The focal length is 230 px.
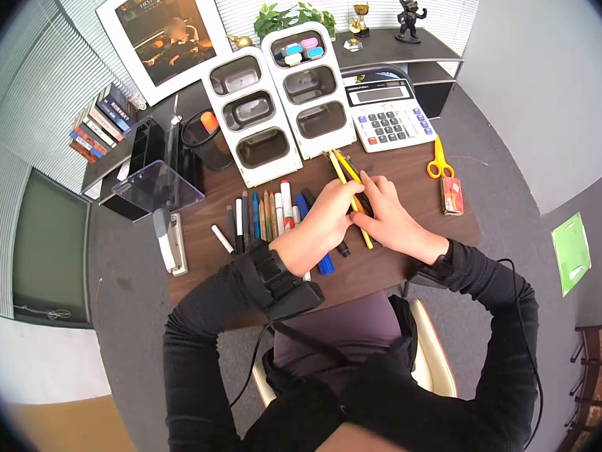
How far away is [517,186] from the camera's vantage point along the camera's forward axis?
1.008m

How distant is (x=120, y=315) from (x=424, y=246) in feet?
6.173

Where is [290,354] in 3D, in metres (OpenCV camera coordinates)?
(-0.025, 0.295, 0.472)

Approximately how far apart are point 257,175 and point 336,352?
0.380 m

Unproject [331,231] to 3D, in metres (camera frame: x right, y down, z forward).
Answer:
(0.035, 0.007, 0.266)

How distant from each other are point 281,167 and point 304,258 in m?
0.187

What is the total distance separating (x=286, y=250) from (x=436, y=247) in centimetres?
19.2

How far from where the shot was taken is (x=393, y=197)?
1.037 feet

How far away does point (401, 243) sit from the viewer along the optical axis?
276 millimetres

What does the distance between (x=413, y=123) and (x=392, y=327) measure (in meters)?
0.474

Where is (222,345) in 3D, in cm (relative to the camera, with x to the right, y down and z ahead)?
(-41.1, 62.3, 104.3)

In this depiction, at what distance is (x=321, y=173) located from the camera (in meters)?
0.402

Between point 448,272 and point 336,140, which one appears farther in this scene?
point 336,140

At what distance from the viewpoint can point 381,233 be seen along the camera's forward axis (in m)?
0.286

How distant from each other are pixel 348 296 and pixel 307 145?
25.8cm

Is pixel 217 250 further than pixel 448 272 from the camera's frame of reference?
Yes

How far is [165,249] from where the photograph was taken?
36.5cm

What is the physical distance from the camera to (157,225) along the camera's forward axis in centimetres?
36.7

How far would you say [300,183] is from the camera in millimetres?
399

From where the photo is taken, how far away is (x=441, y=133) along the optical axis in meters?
1.200
